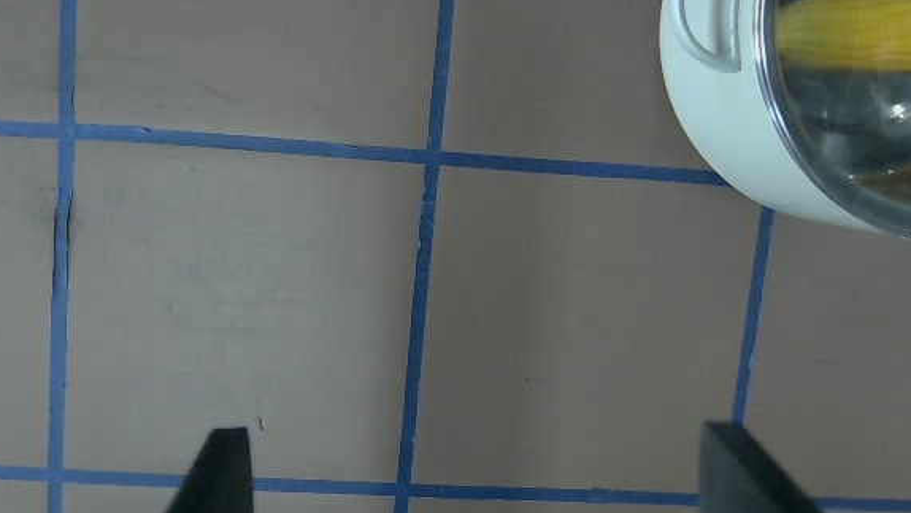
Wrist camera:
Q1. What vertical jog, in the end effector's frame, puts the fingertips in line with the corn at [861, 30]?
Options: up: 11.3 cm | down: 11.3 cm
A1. up: 11.3 cm

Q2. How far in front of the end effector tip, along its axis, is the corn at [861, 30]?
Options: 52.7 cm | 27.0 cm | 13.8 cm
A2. 27.0 cm

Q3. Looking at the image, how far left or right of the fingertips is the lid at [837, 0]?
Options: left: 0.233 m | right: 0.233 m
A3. right: 0.233 m

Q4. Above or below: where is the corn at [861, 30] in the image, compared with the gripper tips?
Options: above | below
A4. above

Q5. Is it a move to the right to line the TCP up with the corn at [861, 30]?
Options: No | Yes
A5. Yes

